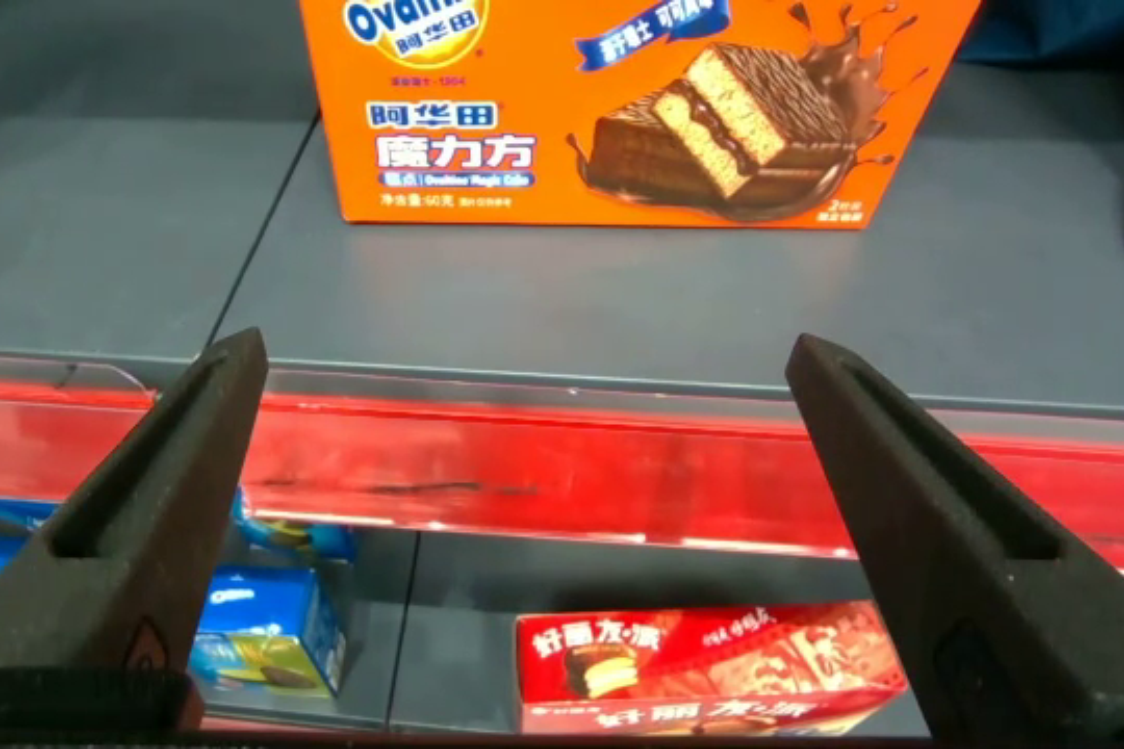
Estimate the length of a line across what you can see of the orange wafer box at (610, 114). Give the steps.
Actual size: about 18.7 cm
Edge pixels: (323, 114), (923, 114)
Size in pixels = 923 - 323 = 600 px
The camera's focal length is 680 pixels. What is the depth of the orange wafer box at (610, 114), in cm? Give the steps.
Distance from the camera = focal length * actual size / size in pixels = 680 * 18.7 / 600 = 21.2 cm
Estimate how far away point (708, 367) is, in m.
0.205
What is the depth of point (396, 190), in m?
0.244
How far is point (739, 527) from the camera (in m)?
0.207
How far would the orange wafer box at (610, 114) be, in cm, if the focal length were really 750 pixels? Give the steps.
Distance from the camera = focal length * actual size / size in pixels = 750 * 18.7 / 600 = 23.4 cm
